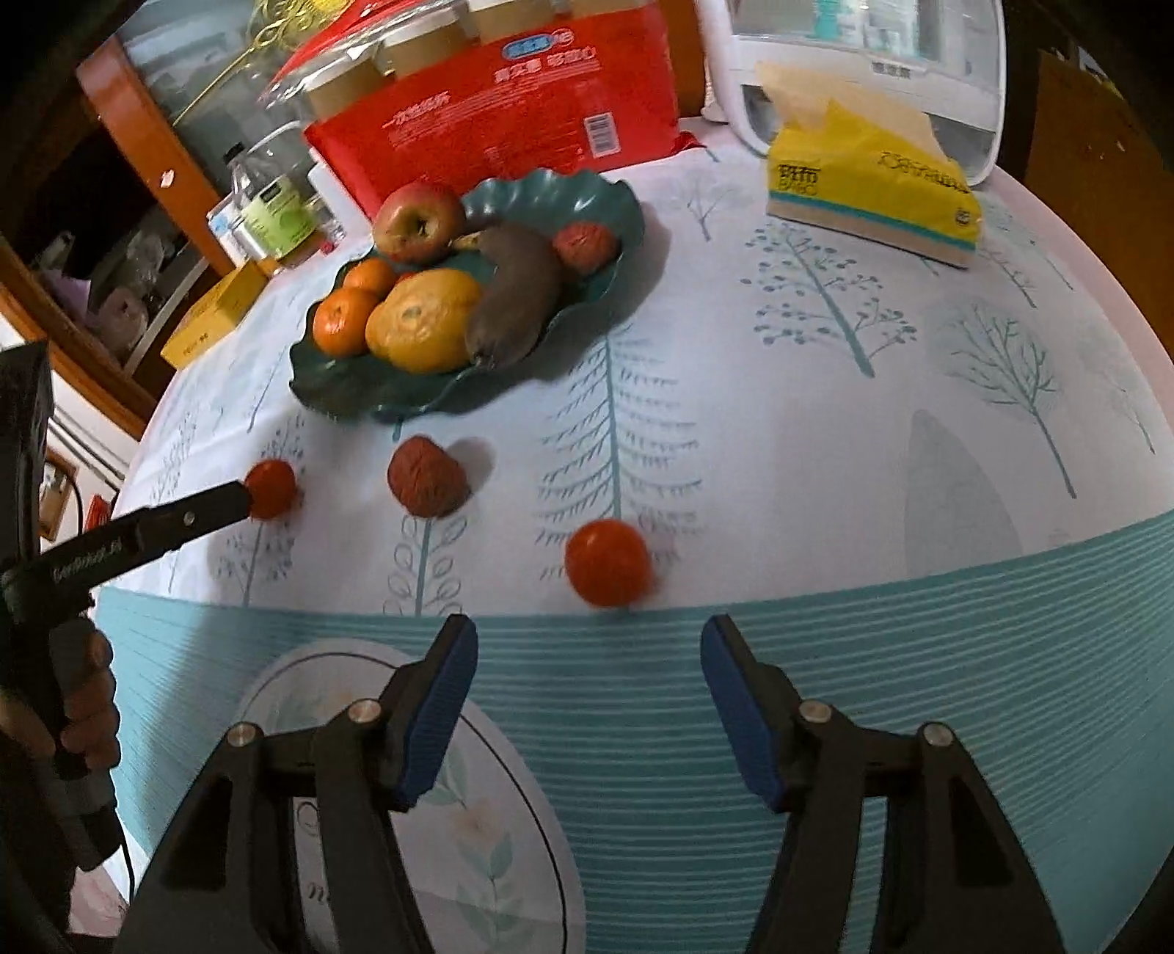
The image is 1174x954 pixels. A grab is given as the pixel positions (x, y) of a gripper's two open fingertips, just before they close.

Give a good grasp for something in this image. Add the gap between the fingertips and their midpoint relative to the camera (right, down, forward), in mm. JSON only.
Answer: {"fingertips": [[398, 535], [475, 446]], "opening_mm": 50, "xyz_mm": [-64, -6, 180]}

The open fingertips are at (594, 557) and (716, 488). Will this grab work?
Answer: No

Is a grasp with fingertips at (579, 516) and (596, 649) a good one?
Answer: Yes

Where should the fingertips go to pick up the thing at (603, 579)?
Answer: [[553, 613], [674, 534]]

